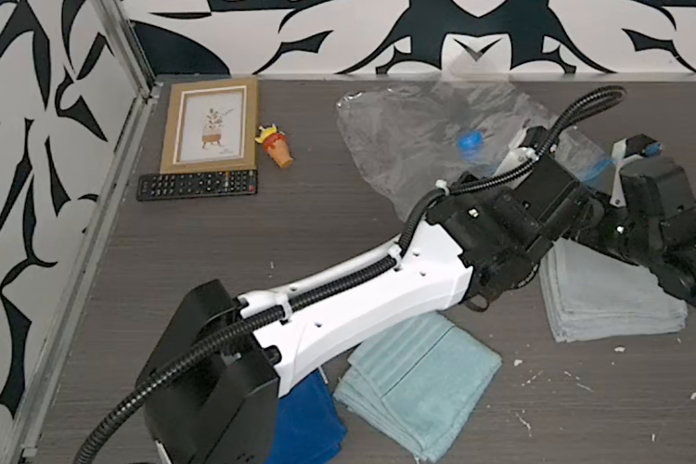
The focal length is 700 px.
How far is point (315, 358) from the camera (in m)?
0.47
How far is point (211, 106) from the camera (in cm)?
116.9
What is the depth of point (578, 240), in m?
0.80
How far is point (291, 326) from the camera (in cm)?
47.7
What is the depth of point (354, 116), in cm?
115.2
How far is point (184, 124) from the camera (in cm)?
114.5
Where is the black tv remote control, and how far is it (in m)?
(148, 186), 1.051 m
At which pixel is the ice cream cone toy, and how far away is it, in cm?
(270, 136), 110.2 cm
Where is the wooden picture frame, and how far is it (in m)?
(212, 124), 1.145 m
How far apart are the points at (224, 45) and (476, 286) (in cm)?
81.0
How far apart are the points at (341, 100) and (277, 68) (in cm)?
16.4
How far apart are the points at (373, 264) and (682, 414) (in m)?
0.55
